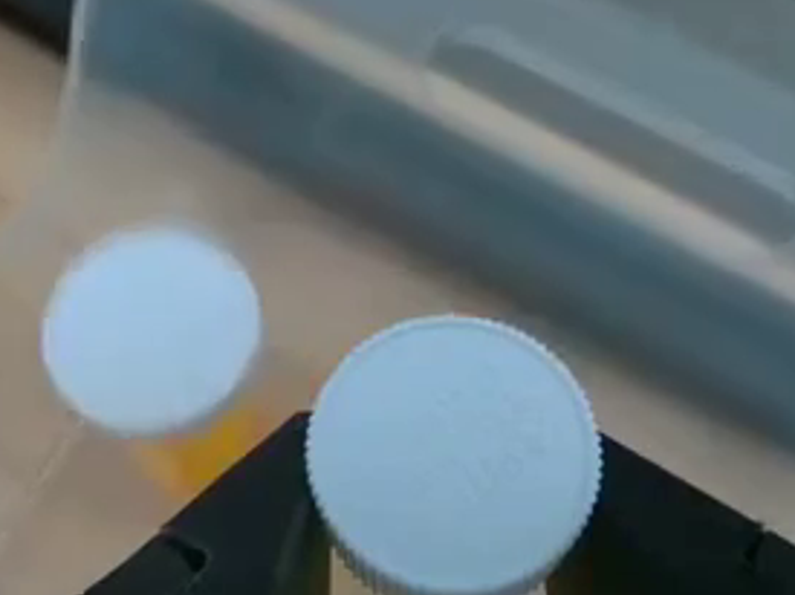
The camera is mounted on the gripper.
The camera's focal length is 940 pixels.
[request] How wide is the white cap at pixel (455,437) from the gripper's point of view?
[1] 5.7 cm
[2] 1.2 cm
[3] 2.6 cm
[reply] 3
